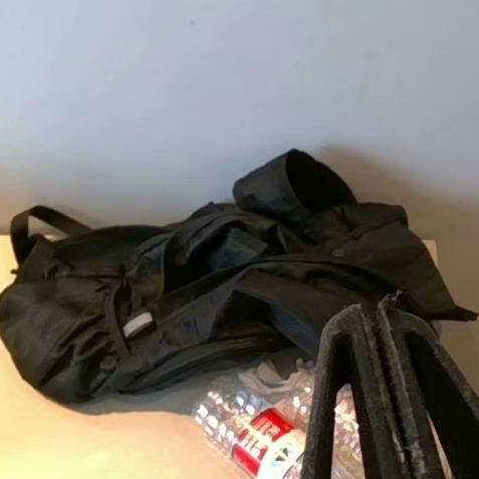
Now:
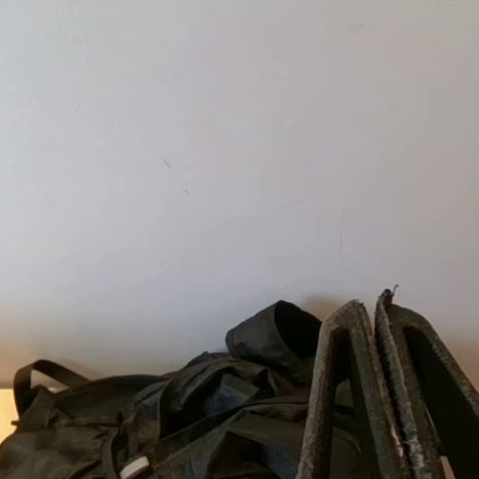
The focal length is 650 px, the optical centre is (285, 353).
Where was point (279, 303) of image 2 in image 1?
[291, 152]
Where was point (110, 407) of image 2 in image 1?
[113, 258]
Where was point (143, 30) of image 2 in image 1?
out of view
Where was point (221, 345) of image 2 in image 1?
[228, 196]
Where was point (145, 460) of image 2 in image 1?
[148, 315]
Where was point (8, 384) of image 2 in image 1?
[5, 230]
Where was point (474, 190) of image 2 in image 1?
out of view
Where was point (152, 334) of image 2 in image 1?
[154, 182]
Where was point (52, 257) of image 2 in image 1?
[43, 92]
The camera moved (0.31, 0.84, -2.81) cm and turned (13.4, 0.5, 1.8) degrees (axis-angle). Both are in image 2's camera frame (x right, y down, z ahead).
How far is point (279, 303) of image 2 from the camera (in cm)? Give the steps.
Same point in image 1: (291, 152)
Lens distortion: small
Without the rotation = (291, 152) rotated by (-13.4, -0.5, -1.8) degrees = (281, 310)
Parallax in y = 310 − 303 = 7 px, too small to triangulate
Estimated depth ≈ 71.9 cm
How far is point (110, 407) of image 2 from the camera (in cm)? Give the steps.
Same point in image 1: (113, 258)
Lens distortion: small
Without the rotation = (113, 258) rotated by (-13.4, -0.5, -1.8) degrees = (107, 416)
Parallax in y = 416 − 407 = 9 px, too small to triangulate
Estimated depth ≈ 77.4 cm
